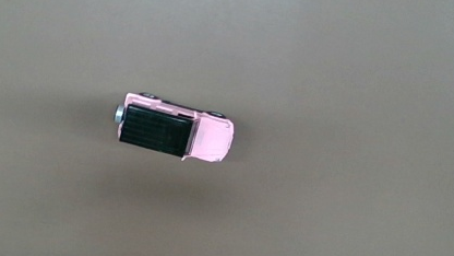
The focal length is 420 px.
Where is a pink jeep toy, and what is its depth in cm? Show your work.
Location: (157, 124)
Opposite edges: (115, 112), (230, 144)
Size in the image = sqrt((230 - 115)^2 + (144 - 112)^2) = 119 px
Physical size ≈ 13.0 cm
Distance = focal length * physical size / size in the image = 420 * 13.0 / 119 = 45.9 cm
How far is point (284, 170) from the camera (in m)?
0.510
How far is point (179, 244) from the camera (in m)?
0.530
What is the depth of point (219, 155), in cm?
47.1
